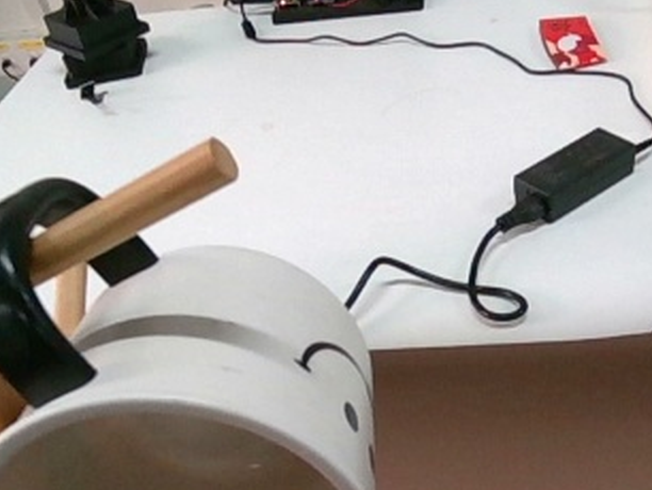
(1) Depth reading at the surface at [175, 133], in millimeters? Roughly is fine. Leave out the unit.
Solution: 930
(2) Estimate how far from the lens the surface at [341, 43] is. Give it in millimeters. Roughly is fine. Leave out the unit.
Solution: 1035
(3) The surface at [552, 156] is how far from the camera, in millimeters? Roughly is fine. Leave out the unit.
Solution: 712
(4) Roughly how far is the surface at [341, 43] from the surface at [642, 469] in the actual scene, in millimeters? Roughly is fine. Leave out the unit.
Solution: 701
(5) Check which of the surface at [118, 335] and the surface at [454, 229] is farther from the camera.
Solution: surface at [454, 229]
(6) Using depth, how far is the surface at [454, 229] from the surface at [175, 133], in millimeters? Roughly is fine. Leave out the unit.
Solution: 367
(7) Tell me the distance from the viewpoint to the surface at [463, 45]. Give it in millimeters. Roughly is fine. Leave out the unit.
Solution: 975
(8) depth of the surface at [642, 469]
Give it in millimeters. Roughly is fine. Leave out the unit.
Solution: 467
